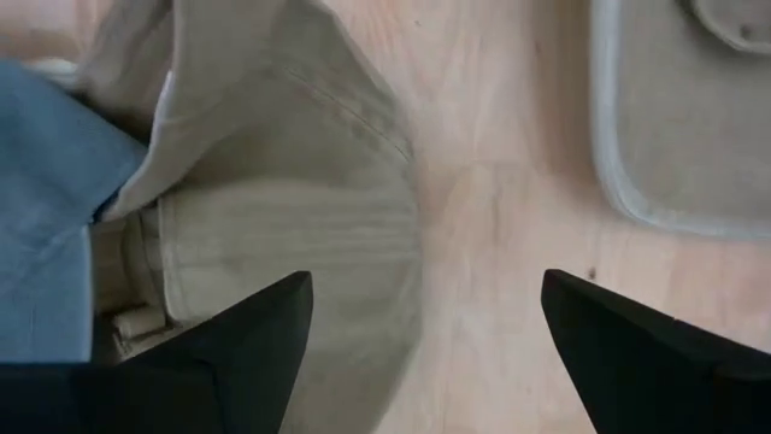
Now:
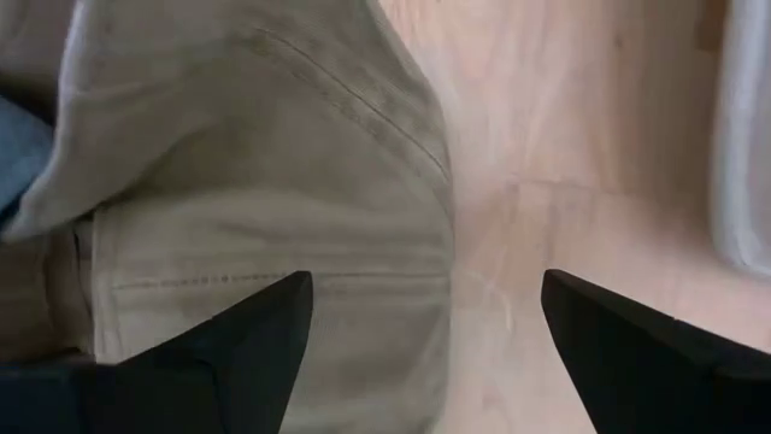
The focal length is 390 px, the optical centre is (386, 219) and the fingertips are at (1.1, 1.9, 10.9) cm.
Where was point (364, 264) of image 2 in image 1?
[354, 227]
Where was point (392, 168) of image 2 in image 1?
[369, 157]
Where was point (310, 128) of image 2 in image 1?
[309, 130]
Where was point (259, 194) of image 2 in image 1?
[273, 181]
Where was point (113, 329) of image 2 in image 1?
[178, 289]
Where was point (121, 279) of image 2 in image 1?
[180, 252]
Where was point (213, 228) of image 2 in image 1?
[246, 206]
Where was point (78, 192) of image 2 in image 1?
[153, 185]
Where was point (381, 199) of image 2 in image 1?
[362, 180]
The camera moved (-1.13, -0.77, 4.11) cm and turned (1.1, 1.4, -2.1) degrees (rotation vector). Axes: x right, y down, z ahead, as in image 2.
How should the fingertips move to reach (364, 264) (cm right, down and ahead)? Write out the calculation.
In image 1: (354, 227)
Lens distortion: small
Corrected for the turn = (354, 227) rotated by (-1.1, -1.4, 2.1) degrees = (344, 233)
Disparity in y = 233 - 264 = -31 px
Pixels from centre = 233 - 219 = 14 px
Depth = (focal length · move down - pixels from centre · move ahead) / disparity = (390 · (-0.77) - 14 · 4.11) / (-31) = (-300.3 - 57.54) / (-31) = -357.84 / (-31) = 11.5 cm
Right of the camera = (x - centre x) · depth / focal length = (364 - 386) · 11.5 / 390 = -0.6 cm
Down from the camera = (y - centre y) · depth / focal length = (264 - 219) · 11.5 / 390 = 1.3 cm
From the fingertips = (right, down, depth) - fingertips = (-0.6, 1.3, 11.5) - (1.1, 1.9, 10.9) = (-1.7, -0.6, 0.6) cm
Between the fingers? maybe
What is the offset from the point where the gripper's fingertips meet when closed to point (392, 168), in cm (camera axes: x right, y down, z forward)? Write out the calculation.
In image 1: (369, 157)
Lens distortion: small
Corrected for the turn = (369, 157) rotated by (-1.1, -1.4, 2.1) degrees = (362, 164)
Disparity in x = 362 - 392 = -30 px
Pixels from centre = 362 - 386 = -24 px
Depth = (focal length · move right - pixels from centre · move ahead) / disparity = (390 · (-1.13) - (-24) · 4.11) / (-30) = (-440.7 - (-98.64)) / (-30) = -342.06 / (-30) = 11.4 cm
Right of the camera = (x - centre x) · depth / focal length = (392 - 386) · 11.4 / 390 = 0.2 cm
Down from the camera = (y - centre y) · depth / focal length = (168 - 219) · 11.4 / 390 = -1.5 cm
From the fingertips = (right, down, depth) - fingertips = (0.2, -1.5, 11.4) - (1.1, 1.9, 10.9) = (-0.9, -3.4, 0.5) cm
Between the fingers? no
